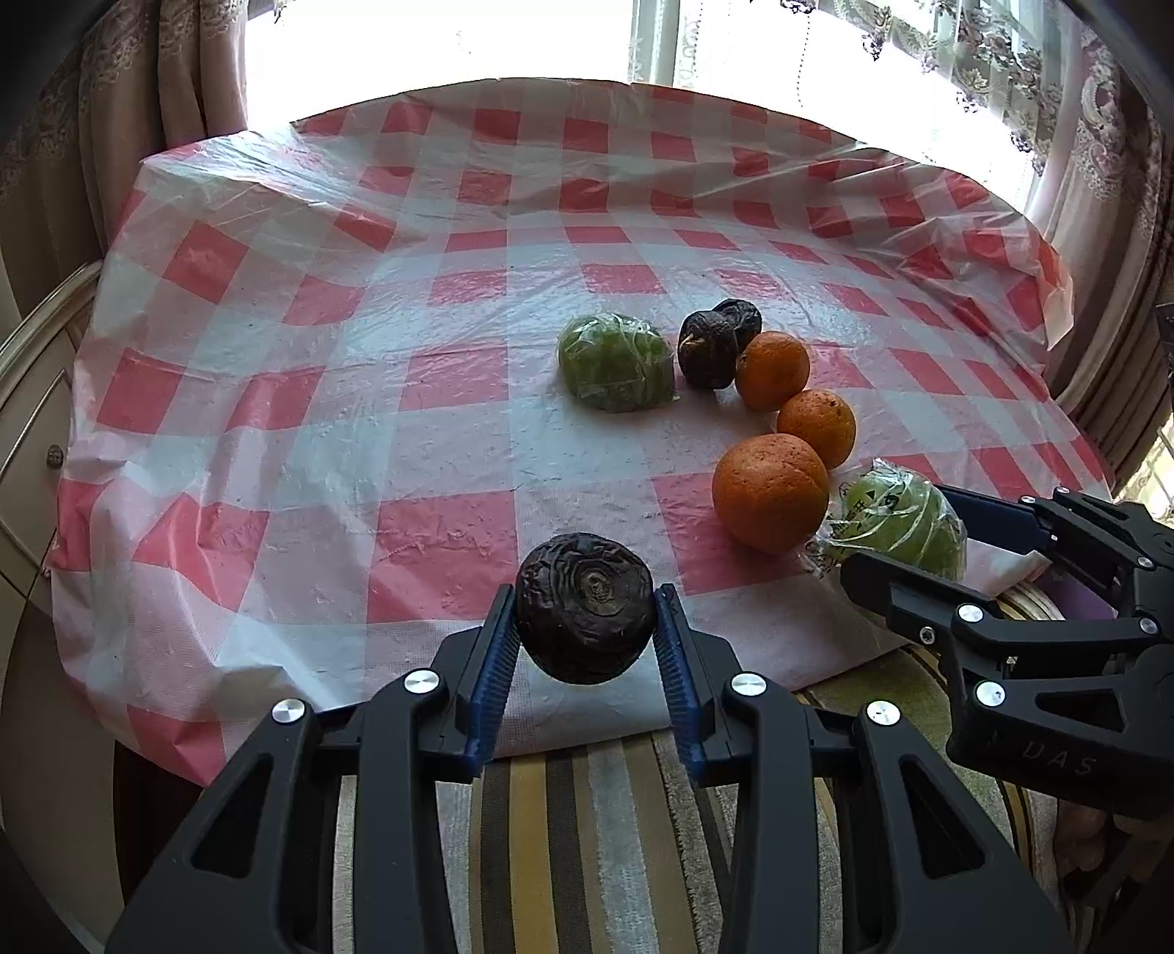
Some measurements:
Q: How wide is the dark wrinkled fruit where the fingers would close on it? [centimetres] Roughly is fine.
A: about 4 cm
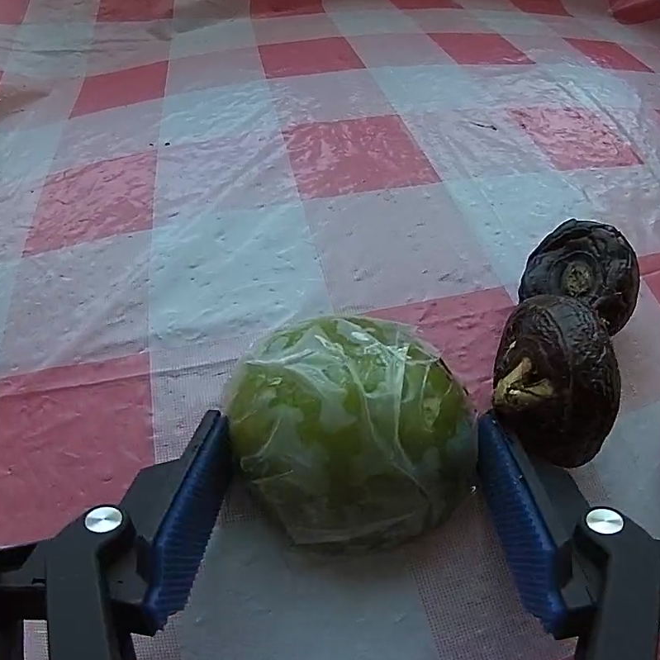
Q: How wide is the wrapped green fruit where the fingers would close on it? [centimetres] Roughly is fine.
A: about 5 cm
